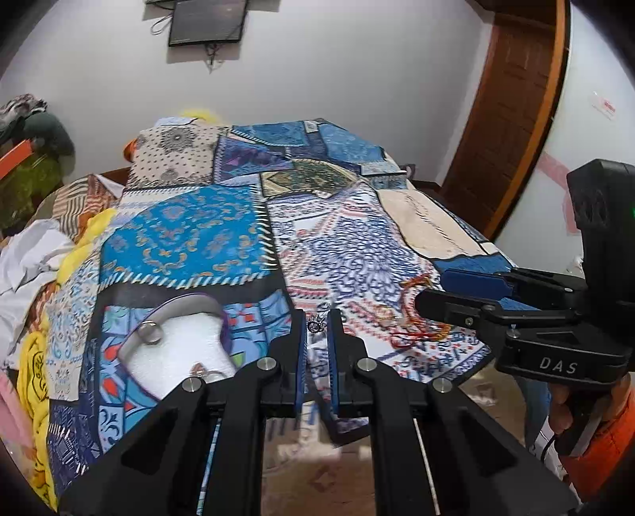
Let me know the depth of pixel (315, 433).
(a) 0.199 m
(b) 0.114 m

(b) 0.114 m

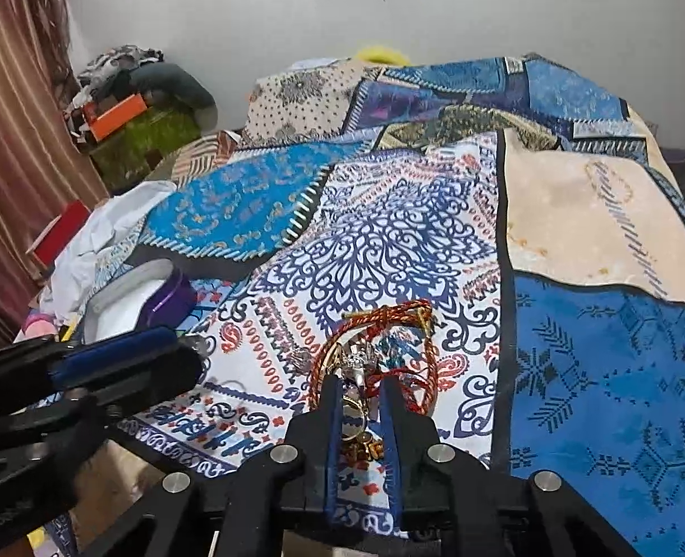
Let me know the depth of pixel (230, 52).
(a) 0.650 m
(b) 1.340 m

(b) 1.340 m

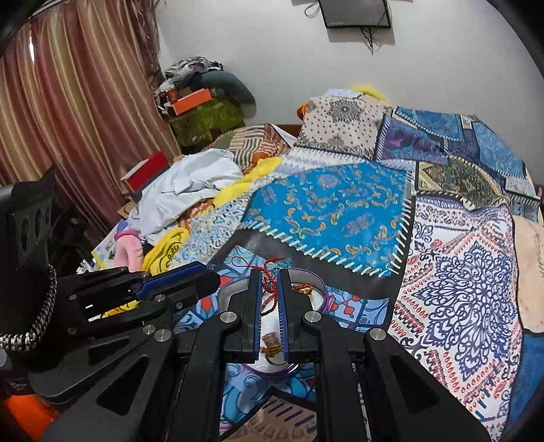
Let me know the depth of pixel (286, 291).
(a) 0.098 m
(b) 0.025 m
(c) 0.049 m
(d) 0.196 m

(a) 0.098 m

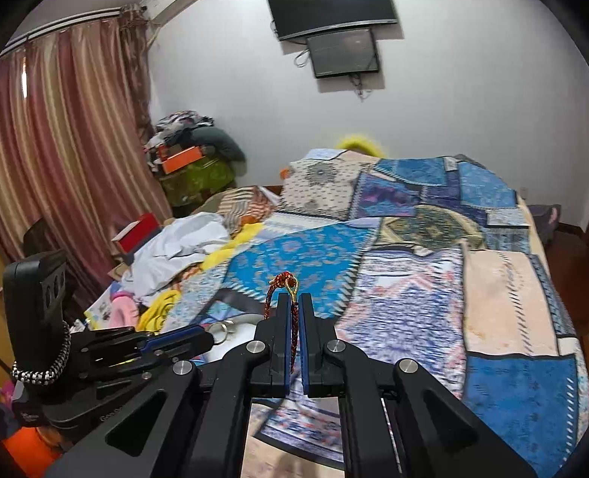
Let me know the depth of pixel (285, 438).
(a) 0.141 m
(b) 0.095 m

(a) 0.141 m

